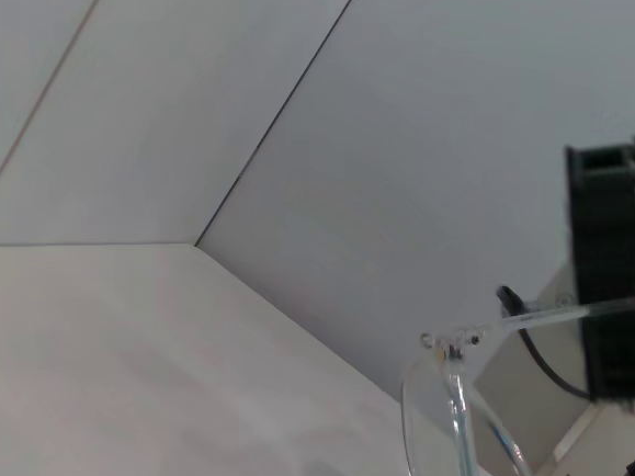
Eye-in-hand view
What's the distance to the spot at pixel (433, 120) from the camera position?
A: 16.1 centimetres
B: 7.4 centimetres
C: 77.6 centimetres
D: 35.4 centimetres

C

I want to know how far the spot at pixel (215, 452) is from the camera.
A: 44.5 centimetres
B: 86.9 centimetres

A

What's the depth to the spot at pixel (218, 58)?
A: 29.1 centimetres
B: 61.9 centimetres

B

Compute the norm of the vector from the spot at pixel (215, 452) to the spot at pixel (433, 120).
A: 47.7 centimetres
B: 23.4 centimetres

A

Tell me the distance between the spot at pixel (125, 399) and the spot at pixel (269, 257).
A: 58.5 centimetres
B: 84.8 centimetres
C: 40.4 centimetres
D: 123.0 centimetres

C

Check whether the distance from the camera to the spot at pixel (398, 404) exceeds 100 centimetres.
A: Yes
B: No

B

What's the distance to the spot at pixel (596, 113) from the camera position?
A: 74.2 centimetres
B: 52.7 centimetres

A

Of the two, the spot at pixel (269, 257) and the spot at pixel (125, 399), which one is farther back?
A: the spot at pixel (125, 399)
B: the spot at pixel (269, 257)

B

